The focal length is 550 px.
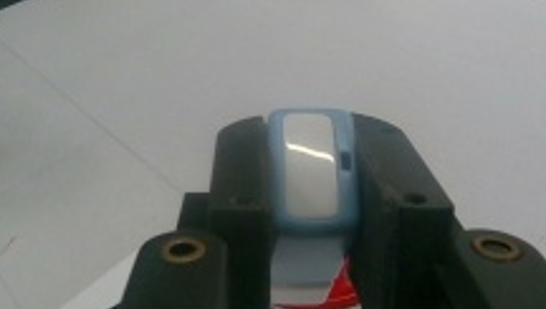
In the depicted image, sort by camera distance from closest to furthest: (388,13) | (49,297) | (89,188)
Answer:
(49,297), (89,188), (388,13)

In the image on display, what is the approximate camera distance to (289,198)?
0.088m

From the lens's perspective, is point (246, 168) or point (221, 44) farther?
point (221, 44)

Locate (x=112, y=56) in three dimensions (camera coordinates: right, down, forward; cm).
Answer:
(-11.8, -7.2, 39.8)

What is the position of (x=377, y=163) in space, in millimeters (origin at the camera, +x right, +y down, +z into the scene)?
(16, 1, 85)

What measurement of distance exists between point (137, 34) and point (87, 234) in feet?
0.659

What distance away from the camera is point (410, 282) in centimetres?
7.7

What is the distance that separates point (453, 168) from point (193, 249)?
0.748 feet

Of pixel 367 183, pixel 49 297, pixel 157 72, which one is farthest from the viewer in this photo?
pixel 157 72

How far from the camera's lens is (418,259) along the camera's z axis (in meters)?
0.076

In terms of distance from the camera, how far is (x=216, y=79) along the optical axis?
36.1 cm

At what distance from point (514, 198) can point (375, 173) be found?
7.91 inches

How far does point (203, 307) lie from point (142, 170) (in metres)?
0.249

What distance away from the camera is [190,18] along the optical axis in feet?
1.413

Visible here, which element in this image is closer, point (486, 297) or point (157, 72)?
point (486, 297)

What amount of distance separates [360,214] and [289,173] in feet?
0.042

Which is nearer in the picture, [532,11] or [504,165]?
[504,165]

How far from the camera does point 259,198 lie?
0.077m

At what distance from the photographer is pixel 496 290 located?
6.4cm

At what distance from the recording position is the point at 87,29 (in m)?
0.435

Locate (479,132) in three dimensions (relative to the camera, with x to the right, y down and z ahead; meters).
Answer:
(0.109, -0.012, 0.294)

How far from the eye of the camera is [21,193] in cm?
29.8

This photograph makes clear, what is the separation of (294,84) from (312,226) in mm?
265
